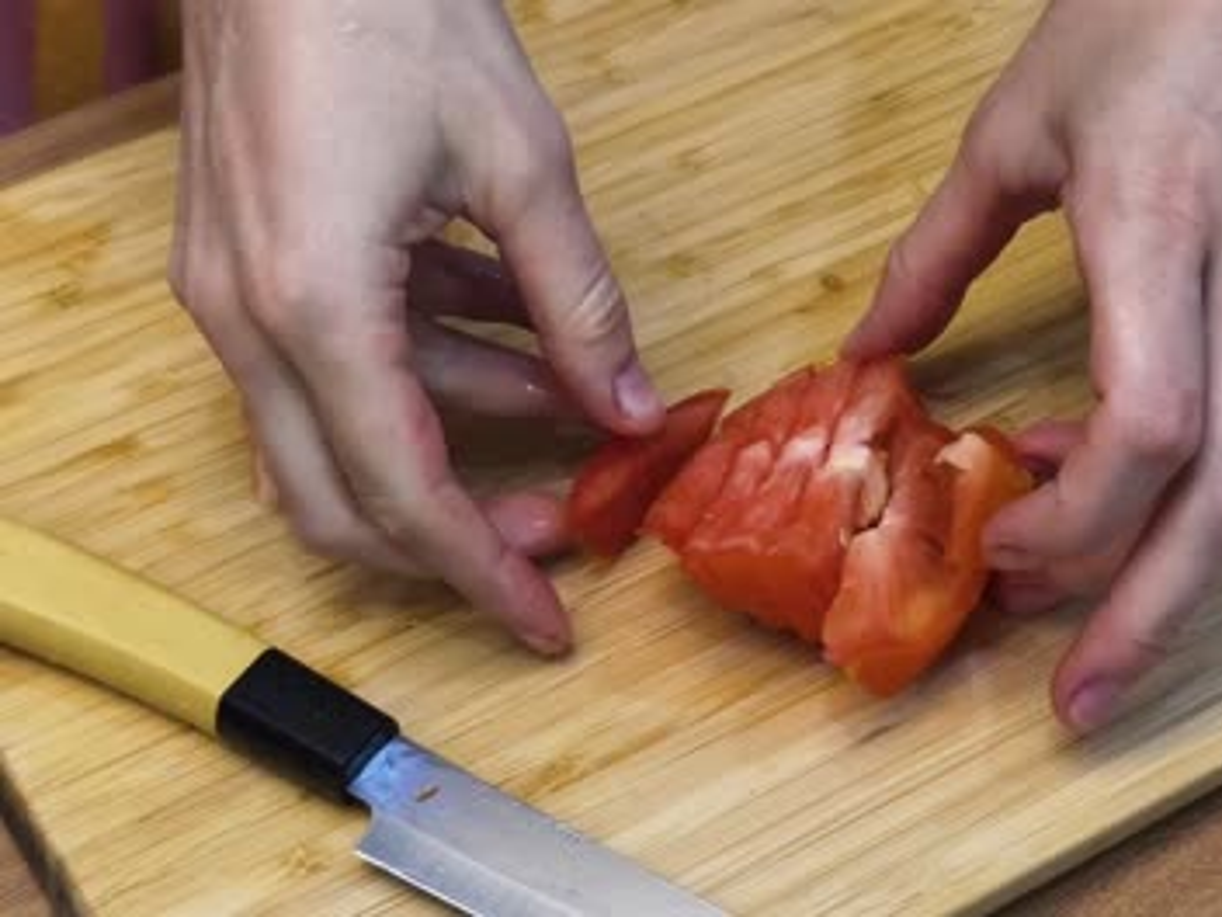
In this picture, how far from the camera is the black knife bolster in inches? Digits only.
25.8

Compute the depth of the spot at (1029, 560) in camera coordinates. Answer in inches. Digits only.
26.1

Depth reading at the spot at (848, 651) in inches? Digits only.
26.0

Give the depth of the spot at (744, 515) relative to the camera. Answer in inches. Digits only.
26.5

